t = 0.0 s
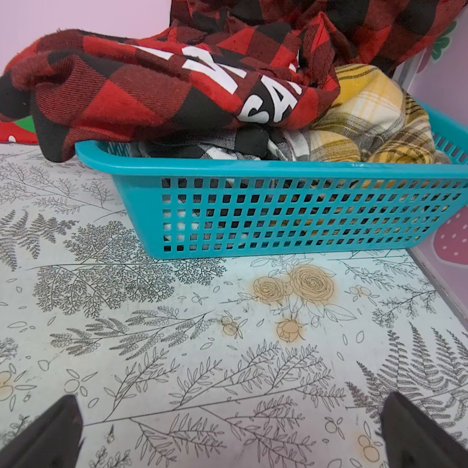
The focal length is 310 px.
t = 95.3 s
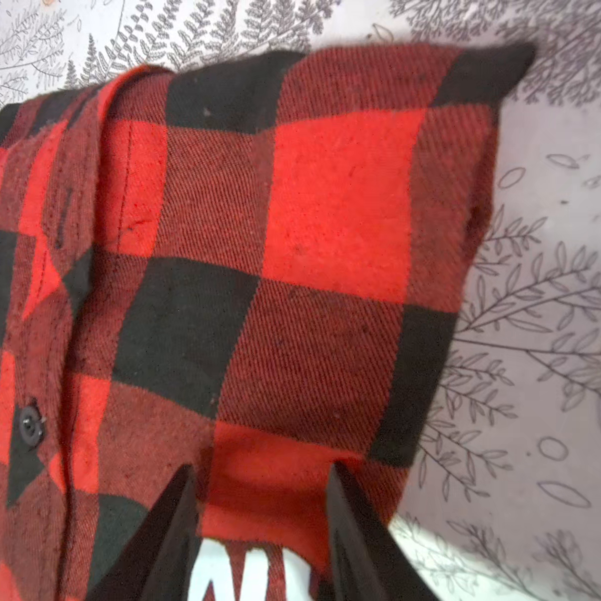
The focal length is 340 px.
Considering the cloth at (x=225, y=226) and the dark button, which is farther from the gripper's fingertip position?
The dark button.

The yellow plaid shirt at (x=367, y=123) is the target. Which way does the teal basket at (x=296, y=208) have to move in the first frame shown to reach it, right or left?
Right.

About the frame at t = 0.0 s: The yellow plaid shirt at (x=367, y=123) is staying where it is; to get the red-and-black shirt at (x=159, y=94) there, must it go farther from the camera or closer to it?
Farther.

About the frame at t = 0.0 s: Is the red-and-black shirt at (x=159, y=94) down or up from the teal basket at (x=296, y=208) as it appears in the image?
Up.

